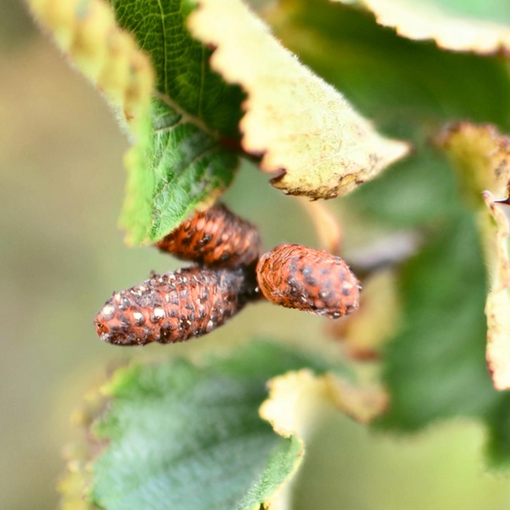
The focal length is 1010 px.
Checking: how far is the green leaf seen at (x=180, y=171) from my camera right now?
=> 8.7 centimeters
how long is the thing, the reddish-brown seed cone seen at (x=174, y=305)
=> 1.3 centimeters
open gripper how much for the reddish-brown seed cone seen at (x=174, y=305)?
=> 0.6 centimeters
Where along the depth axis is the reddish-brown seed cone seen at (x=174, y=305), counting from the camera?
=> 8.2 centimeters
